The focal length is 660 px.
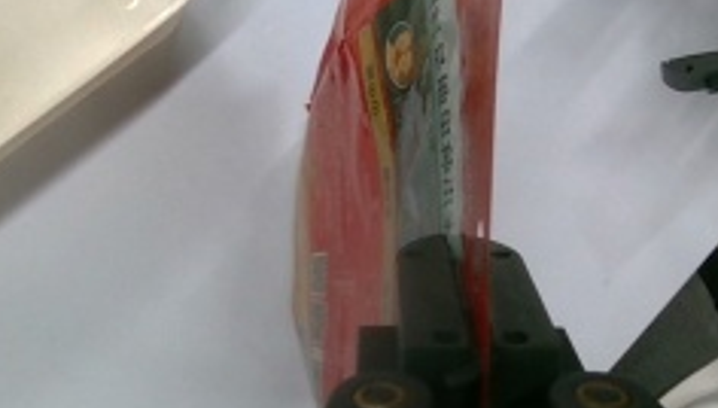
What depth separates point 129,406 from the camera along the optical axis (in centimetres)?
27.9

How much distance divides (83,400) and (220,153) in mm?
118

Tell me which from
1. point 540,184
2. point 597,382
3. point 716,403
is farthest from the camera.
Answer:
point 716,403

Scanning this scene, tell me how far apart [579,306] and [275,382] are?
0.535ft

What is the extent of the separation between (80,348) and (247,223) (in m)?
0.086

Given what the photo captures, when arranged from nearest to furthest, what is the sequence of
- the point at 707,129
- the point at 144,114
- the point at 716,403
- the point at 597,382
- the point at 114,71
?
the point at 597,382 → the point at 114,71 → the point at 144,114 → the point at 707,129 → the point at 716,403

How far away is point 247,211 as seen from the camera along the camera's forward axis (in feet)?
0.971

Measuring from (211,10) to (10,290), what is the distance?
0.469ft

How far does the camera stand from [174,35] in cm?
29.0

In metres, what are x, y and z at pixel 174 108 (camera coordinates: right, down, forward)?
(-0.078, -0.040, 0.289)

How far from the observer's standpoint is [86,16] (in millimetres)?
279

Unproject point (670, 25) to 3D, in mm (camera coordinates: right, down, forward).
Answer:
(173, -98, 364)

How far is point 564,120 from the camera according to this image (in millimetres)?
343

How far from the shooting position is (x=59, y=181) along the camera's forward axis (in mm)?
276

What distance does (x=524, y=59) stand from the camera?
33.8 cm

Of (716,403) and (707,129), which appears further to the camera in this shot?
(716,403)

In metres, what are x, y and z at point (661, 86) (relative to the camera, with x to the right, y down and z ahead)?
(0.167, -0.064, 0.361)

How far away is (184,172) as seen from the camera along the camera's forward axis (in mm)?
289

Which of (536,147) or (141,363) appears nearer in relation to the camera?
(141,363)

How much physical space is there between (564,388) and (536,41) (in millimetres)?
296

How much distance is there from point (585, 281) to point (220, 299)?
18.8 cm

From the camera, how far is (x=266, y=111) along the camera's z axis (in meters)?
0.300

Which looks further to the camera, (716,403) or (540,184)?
(716,403)
